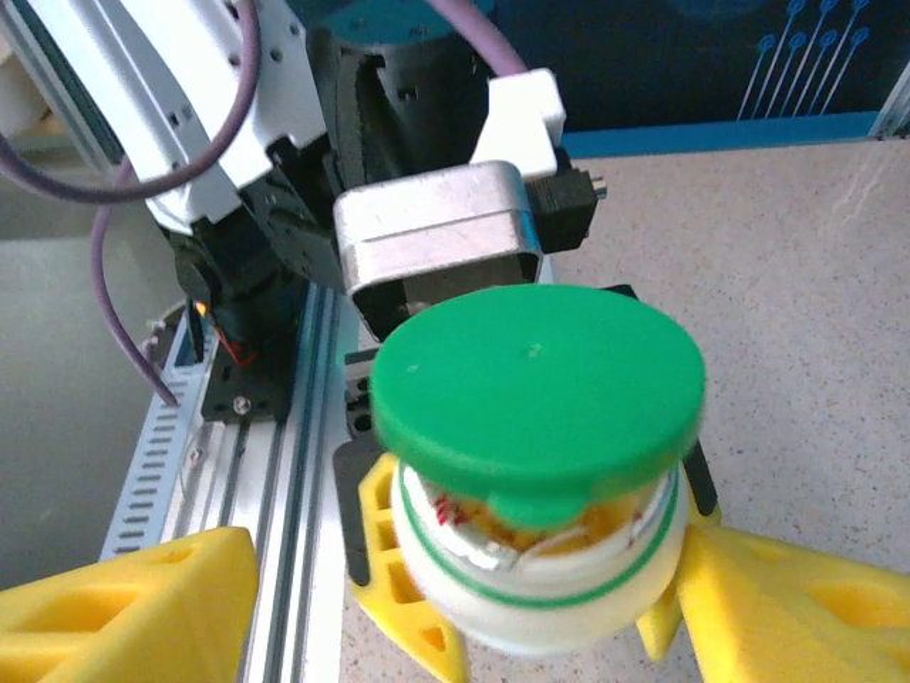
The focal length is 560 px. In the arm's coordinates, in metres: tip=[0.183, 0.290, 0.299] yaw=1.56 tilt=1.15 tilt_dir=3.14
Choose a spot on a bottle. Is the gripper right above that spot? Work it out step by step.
Bottle: pixel (541, 598)
Going straight down, the gripper lands at: (465, 554)
Offset right in the image ≈ 0.010 m
Offset up in the image ≈ -0.011 m
Image right, in the arm's axes = (cos(yaw), sin(yaw)) = (cos(1.56), sin(1.56)) = (0.011, 1.000)
Image up, in the arm's axes = (-sin(yaw), cos(yaw)) = (-1.000, 0.011)
Move = offset right × image right + offset up × image up = 0.010 × (0.011, 1.000) + (-0.011) × (-1.000, 0.011) = (0.011, 0.010) m
Target = tip + move = (0.183, 0.290) + (0.011, 0.010) = (0.194, 0.300) m
Length of the move = √(0.011² + 0.010²) = 0.015 m
Lined up (within 0.02 m)? 0.015 < 0.02, so yes
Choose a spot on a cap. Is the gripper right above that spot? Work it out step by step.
Cap: pixel (539, 382)
Going straight down, the gripper lands at: (465, 554)
Offset right in the image ≈ 0.009 m
Offset up in the image ≈ 0.004 m
Image right, in the arm's axes = (cos(yaw), sin(yaw)) = (cos(1.56), sin(1.56)) = (0.011, 1.000)
Image up, in the arm's axes = (-sin(yaw), cos(yaw)) = (-1.000, 0.011)
Move = offset right × image right + offset up × image up = 0.009 × (0.011, 1.000) + 0.004 × (-1.000, 0.011) = (-0.004, 0.009) m
Target = tip + move = (0.183, 0.290) + (-0.004, 0.009) = (0.179, 0.299) m
Length of the move = √((-0.004)² + 0.009²) = 0.010 m
Lined up (within 0.02 m)? 0.010 < 0.02, so yes
